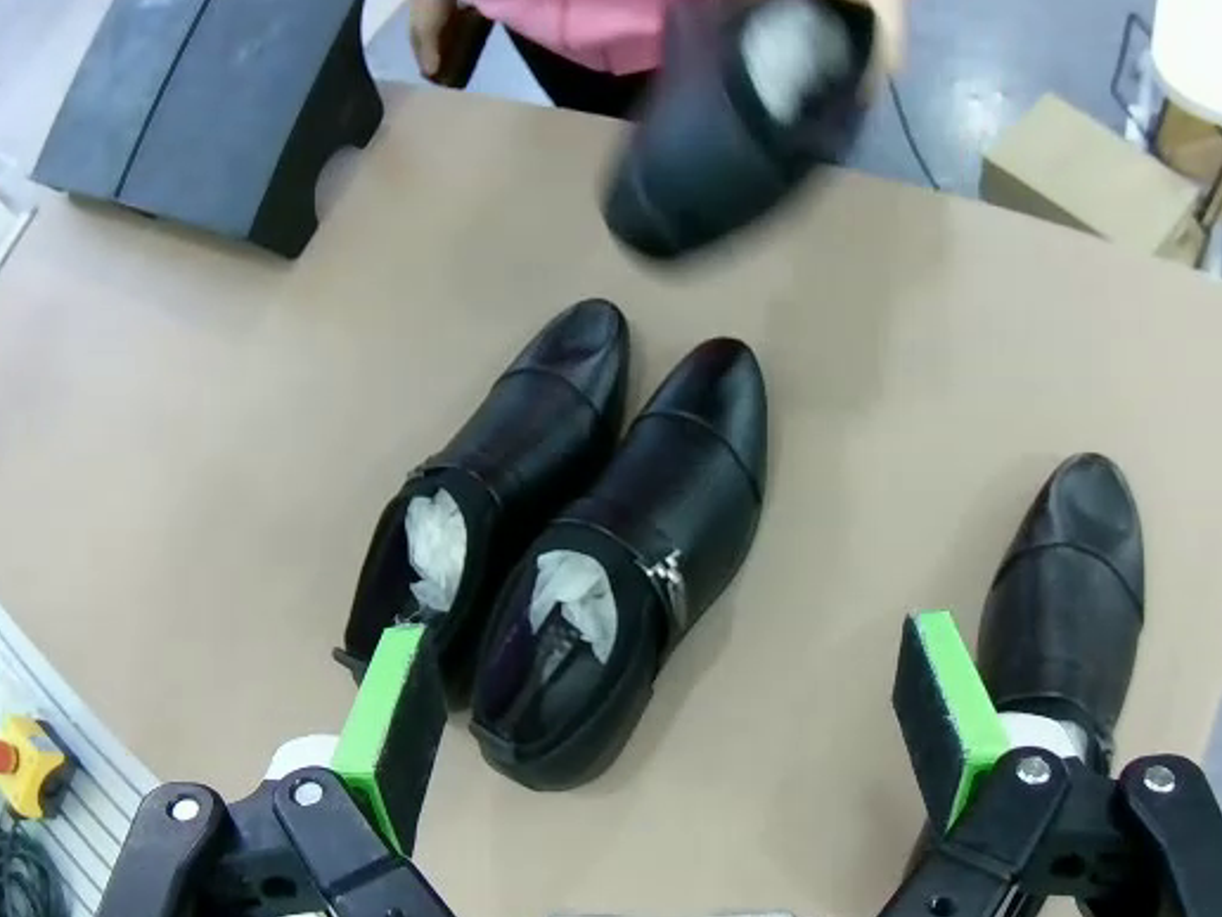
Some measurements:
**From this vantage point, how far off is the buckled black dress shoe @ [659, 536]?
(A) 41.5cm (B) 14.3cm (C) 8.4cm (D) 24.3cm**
(A) 41.5cm

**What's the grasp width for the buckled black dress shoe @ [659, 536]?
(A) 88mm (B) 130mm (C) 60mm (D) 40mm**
(A) 88mm

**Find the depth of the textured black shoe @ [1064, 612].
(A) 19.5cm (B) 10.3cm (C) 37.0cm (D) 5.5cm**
(C) 37.0cm

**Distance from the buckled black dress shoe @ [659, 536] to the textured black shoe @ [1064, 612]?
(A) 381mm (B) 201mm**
(B) 201mm

